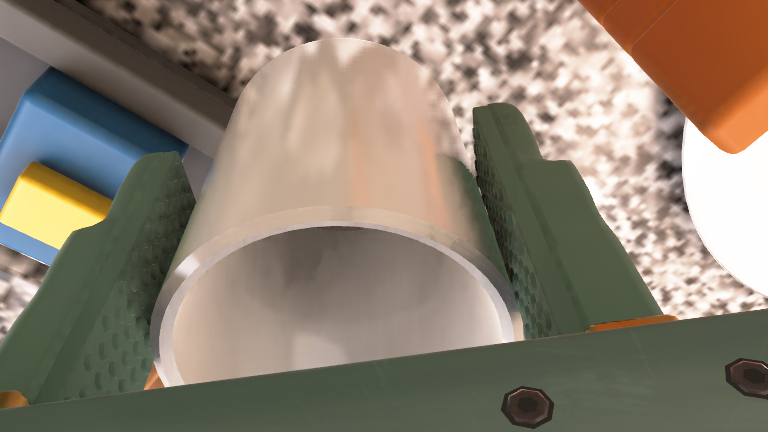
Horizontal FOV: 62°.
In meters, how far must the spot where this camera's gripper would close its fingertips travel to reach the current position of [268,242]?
0.041

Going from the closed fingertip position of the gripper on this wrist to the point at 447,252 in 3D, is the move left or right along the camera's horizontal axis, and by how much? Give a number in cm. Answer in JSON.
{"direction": "right", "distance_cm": 2.3}

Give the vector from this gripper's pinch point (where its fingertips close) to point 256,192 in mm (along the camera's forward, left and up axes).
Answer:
(-42, 9, -8)

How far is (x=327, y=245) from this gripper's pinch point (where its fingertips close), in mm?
49

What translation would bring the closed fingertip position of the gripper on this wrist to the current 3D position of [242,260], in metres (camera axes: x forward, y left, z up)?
(0.014, 0.024, -0.024)

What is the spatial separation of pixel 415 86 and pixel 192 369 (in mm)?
82

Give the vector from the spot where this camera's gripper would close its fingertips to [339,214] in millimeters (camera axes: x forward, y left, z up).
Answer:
(-50, -5, -12)

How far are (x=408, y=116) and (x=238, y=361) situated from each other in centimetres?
6.7

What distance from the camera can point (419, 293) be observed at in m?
0.169

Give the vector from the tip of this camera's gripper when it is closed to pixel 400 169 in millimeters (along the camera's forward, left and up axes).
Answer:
(-37, -15, -4)

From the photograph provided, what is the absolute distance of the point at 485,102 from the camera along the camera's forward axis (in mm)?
271

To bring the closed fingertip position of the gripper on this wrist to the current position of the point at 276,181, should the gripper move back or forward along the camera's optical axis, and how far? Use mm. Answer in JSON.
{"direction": "back", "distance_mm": 42}

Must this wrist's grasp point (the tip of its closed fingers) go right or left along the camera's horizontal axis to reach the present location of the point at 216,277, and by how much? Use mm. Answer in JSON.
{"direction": "left", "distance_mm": 27}

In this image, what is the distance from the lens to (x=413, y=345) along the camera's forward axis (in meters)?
0.158

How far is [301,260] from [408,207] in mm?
87

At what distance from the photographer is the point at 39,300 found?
10.5 centimetres

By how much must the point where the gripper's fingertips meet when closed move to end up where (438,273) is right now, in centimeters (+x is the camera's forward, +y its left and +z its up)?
(1.6, -2.7, -2.7)

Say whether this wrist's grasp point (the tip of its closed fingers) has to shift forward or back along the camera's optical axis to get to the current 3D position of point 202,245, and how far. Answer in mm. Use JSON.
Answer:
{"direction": "back", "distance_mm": 47}

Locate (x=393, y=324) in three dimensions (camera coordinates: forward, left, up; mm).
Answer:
(167, -2, -28)

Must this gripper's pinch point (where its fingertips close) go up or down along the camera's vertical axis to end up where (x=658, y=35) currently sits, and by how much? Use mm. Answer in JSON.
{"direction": "up", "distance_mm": 30}
